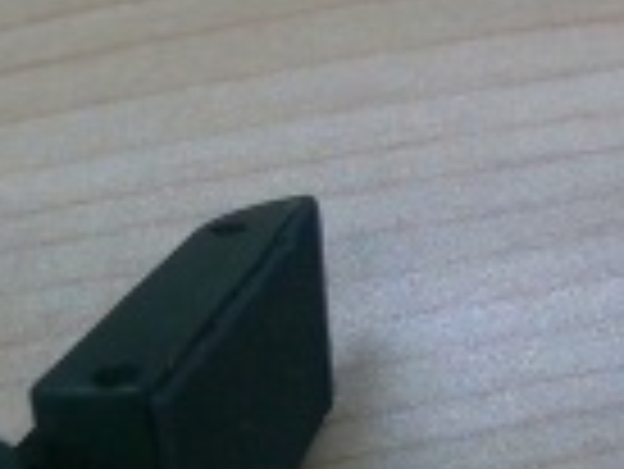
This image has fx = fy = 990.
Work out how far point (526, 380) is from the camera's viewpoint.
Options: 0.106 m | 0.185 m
0.106 m
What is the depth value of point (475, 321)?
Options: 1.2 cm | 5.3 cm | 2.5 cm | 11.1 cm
11.1 cm
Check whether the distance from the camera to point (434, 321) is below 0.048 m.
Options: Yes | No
No
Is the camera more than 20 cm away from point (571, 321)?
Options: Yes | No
No
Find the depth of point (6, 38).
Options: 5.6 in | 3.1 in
5.6 in
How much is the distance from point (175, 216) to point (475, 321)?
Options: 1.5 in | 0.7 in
1.5 in
